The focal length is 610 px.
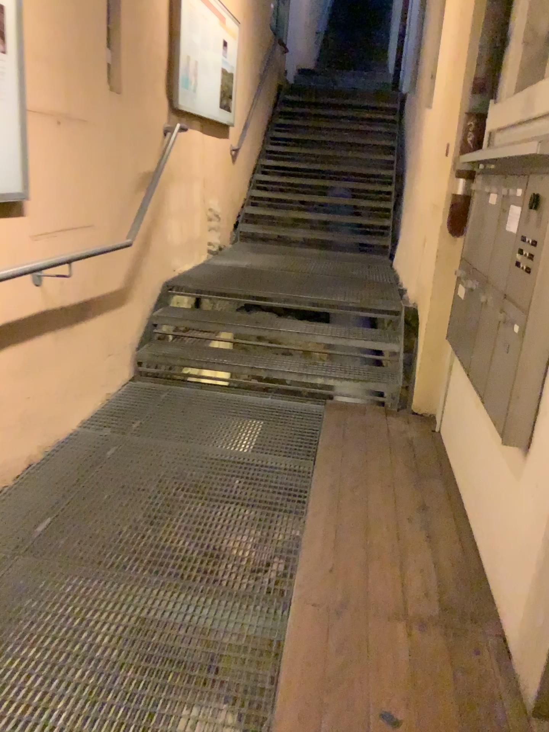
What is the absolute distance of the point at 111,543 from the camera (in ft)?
7.09

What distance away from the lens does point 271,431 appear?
3168 millimetres

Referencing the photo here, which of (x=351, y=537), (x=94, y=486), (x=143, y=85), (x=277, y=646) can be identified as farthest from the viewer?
(x=143, y=85)

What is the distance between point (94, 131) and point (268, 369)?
1626mm

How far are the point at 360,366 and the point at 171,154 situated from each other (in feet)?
6.53

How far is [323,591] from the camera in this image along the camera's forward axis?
199cm

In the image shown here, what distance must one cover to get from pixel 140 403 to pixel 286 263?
1.96 metres

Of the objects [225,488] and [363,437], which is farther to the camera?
[363,437]

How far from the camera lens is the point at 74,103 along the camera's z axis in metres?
2.80

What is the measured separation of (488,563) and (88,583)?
136 cm

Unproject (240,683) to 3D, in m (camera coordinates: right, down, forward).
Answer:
(-0.09, 0.90, 1.67)

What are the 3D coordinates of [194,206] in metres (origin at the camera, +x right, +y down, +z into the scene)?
(-0.64, -1.23, 4.90)

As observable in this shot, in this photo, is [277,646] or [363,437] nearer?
[277,646]

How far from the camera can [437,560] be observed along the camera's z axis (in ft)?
7.22

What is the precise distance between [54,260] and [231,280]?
1.89 metres

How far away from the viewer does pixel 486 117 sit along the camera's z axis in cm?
268

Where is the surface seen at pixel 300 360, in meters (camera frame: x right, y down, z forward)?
(0.17, 0.01, 3.78)

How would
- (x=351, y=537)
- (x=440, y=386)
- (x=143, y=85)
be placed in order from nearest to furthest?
(x=351, y=537), (x=440, y=386), (x=143, y=85)

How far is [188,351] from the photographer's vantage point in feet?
12.8

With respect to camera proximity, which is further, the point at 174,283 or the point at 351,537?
the point at 174,283

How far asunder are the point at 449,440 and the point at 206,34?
3494 mm

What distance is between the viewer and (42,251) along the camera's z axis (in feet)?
8.57

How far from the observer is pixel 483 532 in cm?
222
